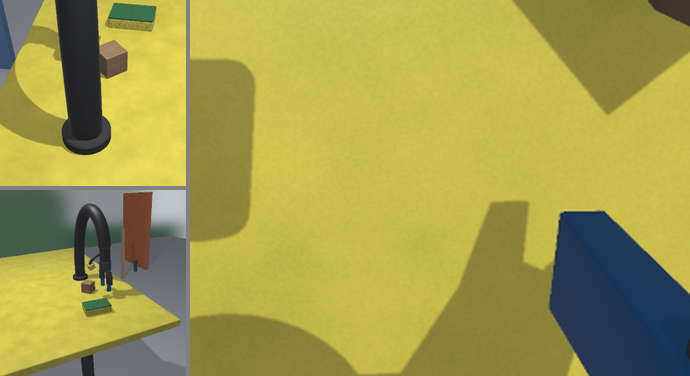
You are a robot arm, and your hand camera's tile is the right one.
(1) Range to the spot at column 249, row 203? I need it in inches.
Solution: 6 in
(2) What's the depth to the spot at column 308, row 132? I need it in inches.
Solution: 6 in
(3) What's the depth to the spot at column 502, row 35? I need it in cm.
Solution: 15 cm
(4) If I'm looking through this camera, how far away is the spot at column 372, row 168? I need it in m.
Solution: 0.16 m
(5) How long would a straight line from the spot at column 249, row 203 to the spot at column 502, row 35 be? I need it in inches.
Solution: 2 in
